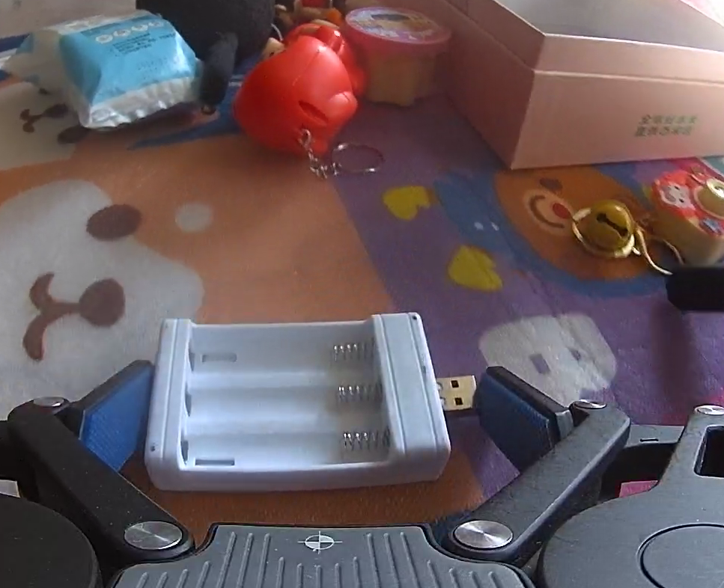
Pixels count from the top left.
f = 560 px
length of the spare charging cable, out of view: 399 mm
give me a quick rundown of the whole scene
A white battery holder with a USB plug sits between the two blue-padded gripper fingers, and its slots are empty. It rests on a colourful cloth with cartoon animal prints. Behind it are a blue and white packet, a red keychain toy, a pink-lidded cup, a pink box and a gold bell.
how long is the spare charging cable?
The spare charging cable is 399 mm long.
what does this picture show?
A gripper's fingers on either side of an empty white USB battery charger on a cartoon-print cloth, with small toys and a pink box behind.
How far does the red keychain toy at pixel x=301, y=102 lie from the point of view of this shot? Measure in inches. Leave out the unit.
8.3
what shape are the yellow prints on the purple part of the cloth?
Heart shapes
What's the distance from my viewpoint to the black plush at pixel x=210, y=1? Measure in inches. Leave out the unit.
10.2
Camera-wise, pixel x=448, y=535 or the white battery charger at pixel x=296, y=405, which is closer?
pixel x=448, y=535
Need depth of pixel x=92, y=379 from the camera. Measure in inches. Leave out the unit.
6.2
